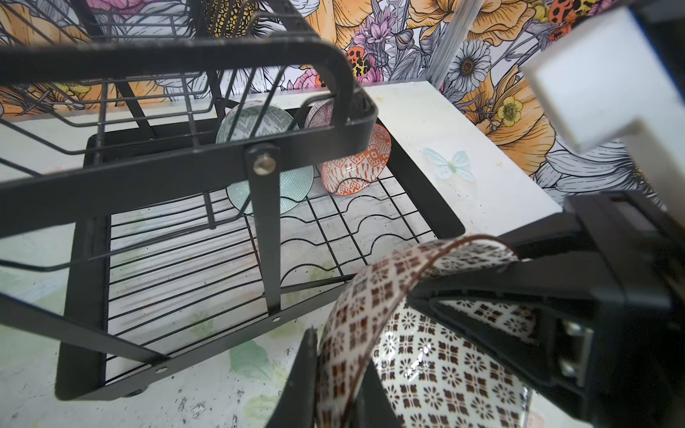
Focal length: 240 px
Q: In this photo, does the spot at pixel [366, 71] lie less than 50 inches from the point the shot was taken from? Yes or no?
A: Yes.
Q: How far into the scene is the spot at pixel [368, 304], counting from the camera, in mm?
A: About 71 millimeters.
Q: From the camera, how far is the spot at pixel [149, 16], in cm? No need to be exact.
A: About 38 centimeters.
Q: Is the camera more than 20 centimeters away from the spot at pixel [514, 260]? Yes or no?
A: No.
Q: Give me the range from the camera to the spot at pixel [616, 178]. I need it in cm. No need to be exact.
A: About 46 centimeters.
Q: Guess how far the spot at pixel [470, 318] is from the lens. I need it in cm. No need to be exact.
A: About 12 centimeters.
